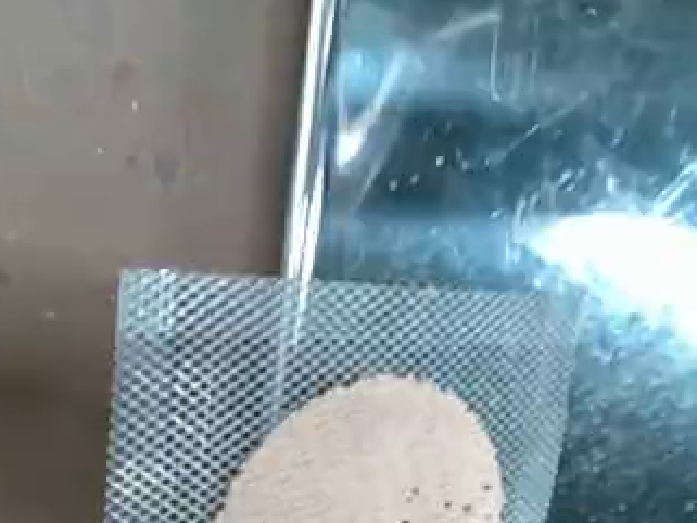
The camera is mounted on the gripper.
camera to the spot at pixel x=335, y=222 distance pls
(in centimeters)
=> 20.1
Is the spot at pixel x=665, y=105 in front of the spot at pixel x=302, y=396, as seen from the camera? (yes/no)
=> no
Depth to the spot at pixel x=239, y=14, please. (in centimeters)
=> 19.0
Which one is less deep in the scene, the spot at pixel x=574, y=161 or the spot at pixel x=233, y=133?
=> spot at pixel x=233, y=133
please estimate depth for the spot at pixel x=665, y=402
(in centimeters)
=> 24.1
